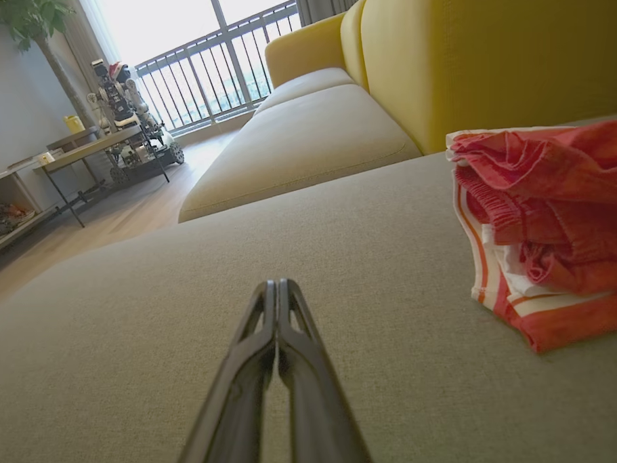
(1) Of the spot at pixel x=282, y=241 and the spot at pixel x=143, y=72, which lies nearer to the camera?
Solution: Should be the spot at pixel x=282, y=241.
(2) Compute the depth of the spot at pixel x=293, y=87 in camera coordinates.
Solution: Estimated at 1.95m.
(3) Which is further off, the spot at pixel x=499, y=165 or the spot at pixel x=48, y=362?
Solution: It's the spot at pixel x=48, y=362.
(4) Please tell me the depth of the spot at pixel x=105, y=32 as seen from the camera.
Solution: I'd say 3.20m.
(5) how far is the spot at pixel x=499, y=165 from the spot at pixel x=105, y=32 in real life
Solution: About 4.19m apart.
(6) Depth reading at the spot at pixel x=60, y=67?
Solution: Approximately 2.81m.
